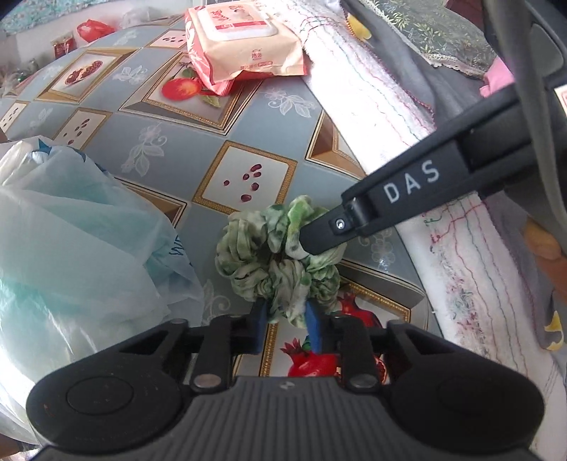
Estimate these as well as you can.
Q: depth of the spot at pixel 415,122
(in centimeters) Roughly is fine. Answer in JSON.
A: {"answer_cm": 19}
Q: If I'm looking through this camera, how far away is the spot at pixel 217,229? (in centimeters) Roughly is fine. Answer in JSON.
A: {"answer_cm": 19}
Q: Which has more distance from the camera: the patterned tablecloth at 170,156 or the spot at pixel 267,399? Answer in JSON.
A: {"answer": "patterned tablecloth at 170,156"}
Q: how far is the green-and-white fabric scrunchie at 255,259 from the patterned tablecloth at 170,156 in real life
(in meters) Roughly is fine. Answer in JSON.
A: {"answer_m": 0.13}
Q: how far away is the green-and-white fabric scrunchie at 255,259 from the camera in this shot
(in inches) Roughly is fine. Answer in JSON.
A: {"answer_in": 6}
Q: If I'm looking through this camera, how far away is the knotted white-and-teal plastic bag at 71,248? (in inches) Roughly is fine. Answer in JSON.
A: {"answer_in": 3}
